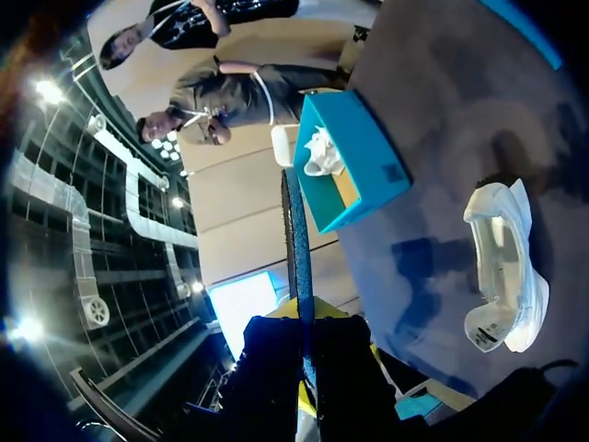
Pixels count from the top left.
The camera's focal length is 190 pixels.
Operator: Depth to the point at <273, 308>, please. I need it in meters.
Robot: Approx. 1.70 meters.
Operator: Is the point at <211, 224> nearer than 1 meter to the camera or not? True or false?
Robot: False.
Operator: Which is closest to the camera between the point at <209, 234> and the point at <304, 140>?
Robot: The point at <304, 140>.
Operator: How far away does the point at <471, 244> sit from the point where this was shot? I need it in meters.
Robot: Approx. 0.26 meters.
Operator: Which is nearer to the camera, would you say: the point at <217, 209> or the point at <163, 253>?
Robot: The point at <217, 209>.
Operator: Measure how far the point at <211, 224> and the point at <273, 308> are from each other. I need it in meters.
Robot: Approx. 1.19 meters.
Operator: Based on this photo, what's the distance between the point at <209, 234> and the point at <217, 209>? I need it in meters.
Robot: Approx. 0.31 meters.
